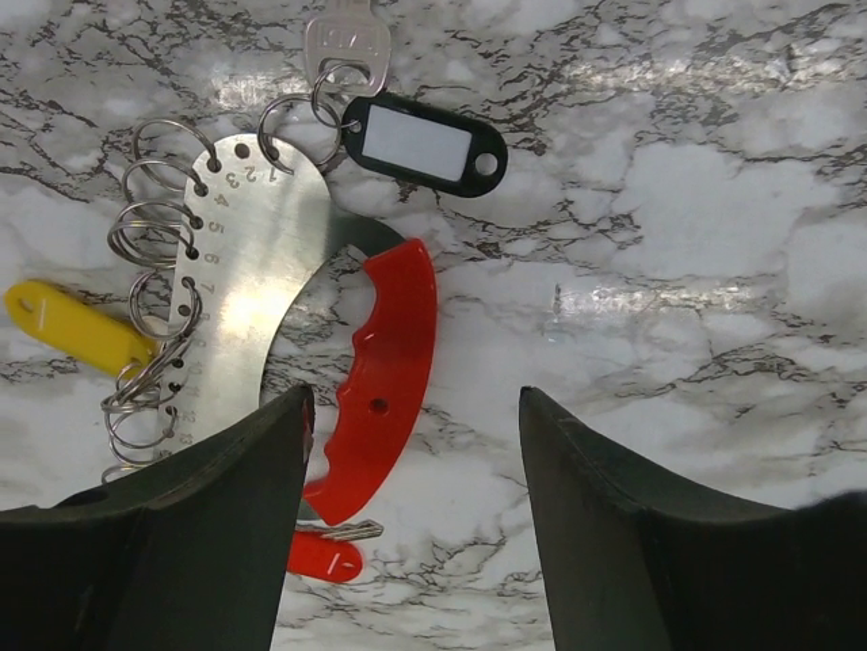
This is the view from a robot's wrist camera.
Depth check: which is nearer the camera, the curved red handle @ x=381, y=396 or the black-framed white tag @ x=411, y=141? the black-framed white tag
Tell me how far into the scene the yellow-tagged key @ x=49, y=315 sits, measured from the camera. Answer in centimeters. 17.3 centimeters
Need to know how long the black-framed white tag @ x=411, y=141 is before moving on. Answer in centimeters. 4.9 centimeters
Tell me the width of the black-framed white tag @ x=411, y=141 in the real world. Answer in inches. 0.8 inches
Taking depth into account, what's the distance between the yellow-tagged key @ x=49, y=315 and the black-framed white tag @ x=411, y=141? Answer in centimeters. 13.2 centimeters
